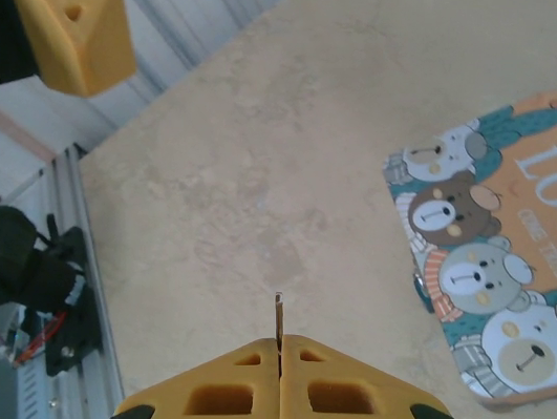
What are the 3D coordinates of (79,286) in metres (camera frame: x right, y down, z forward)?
(-0.235, 0.090, 0.485)

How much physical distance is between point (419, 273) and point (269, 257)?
0.172 meters

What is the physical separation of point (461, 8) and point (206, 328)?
444mm

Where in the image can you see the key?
(278, 325)

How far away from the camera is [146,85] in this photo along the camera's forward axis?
28.35 inches

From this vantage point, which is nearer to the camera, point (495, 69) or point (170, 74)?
point (495, 69)

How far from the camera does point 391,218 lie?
36.5 centimetres

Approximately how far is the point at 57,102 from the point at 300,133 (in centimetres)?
44.6

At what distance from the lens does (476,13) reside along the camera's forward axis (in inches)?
17.67

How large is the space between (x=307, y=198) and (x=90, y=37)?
12.69 inches

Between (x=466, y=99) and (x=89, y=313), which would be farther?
(x=89, y=313)

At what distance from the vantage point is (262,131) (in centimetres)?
50.6

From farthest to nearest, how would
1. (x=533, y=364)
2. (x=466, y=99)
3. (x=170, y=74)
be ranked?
(x=170, y=74)
(x=466, y=99)
(x=533, y=364)

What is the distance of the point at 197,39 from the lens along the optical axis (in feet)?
2.326

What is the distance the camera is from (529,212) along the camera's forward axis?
0.242 metres

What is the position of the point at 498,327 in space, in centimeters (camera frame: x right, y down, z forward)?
(11.7, 6.3, 21.9)

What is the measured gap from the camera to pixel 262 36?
24.63 inches

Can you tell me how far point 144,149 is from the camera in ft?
1.999
